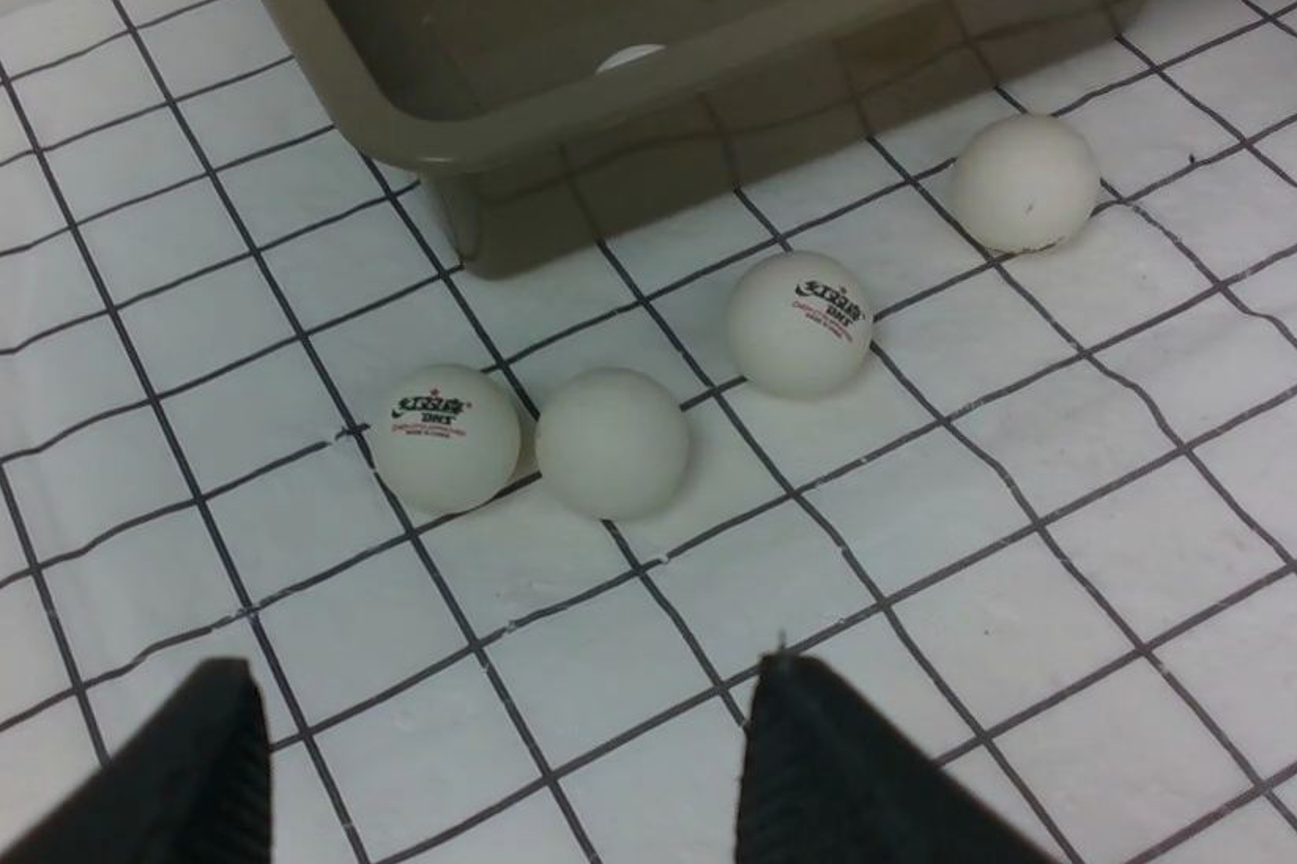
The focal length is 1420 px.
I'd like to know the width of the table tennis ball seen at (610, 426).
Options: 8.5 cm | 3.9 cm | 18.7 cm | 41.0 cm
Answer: 3.9 cm
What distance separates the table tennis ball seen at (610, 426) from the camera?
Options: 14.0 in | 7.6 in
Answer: 14.0 in
